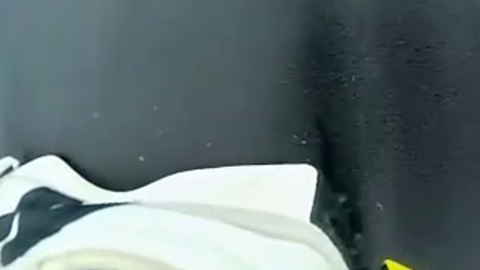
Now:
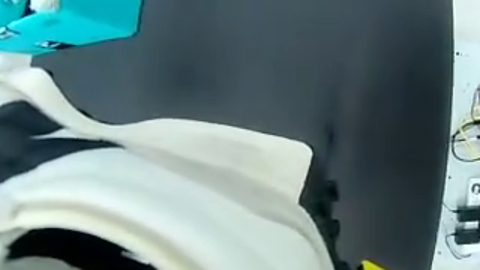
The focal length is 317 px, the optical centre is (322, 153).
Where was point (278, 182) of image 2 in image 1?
moved
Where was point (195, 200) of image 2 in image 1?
moved
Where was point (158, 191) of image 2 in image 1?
moved
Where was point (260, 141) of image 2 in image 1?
moved
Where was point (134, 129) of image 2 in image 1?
moved
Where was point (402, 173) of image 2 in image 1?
out of view
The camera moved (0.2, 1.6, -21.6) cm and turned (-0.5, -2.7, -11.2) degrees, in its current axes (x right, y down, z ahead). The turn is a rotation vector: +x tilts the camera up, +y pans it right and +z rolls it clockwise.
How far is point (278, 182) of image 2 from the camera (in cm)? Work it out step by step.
Same point in image 1: it moved, so can't triangulate
Estimated depth ≈ 11.6 cm
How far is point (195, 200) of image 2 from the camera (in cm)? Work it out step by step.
Same point in image 1: it moved, so can't triangulate
Estimated depth ≈ 8.0 cm
